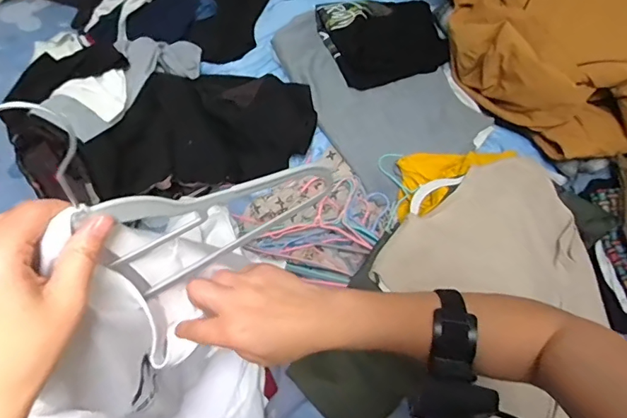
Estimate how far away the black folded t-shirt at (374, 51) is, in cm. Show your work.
Edge pixels: (324, 43), (449, 43)
Physical size ≈ 31.3 cm
Size in pixels = 449 - 324 = 125 px
Focal length ≈ 460 px
Depth = focal length × physical size / size in pixels = 460 × 31.3 / 125 = 115.2 cm
